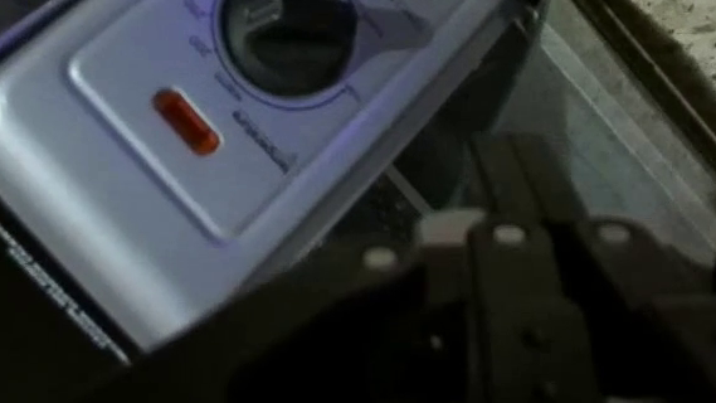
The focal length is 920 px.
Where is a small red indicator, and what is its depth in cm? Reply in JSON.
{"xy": [193, 130], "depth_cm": 23.4}
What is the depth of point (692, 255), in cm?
33.3
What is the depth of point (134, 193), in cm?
22.6
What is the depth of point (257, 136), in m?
0.240
